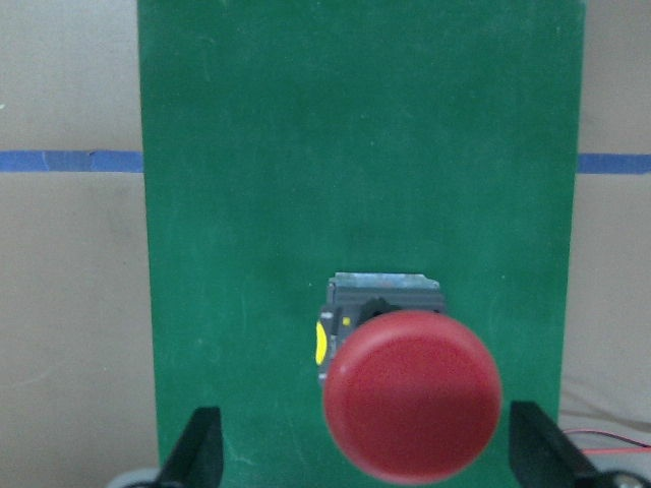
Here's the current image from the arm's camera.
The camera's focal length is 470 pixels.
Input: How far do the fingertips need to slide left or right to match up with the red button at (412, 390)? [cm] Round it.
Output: 1 cm to the right
